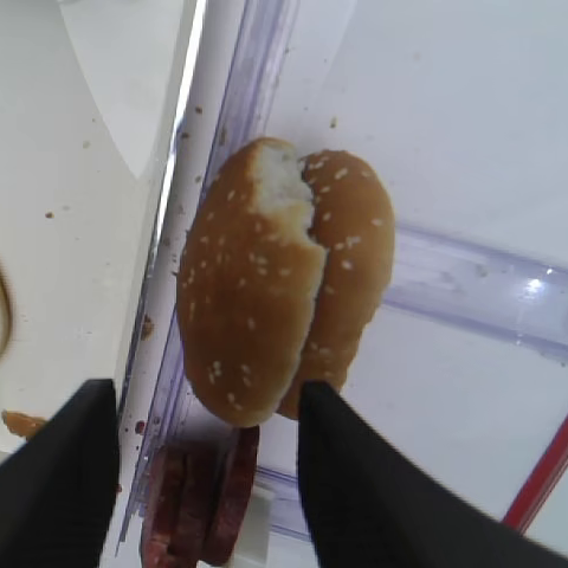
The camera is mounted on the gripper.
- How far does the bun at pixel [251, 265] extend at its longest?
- 8.1 cm
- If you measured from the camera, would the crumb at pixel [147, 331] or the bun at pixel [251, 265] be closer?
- the bun
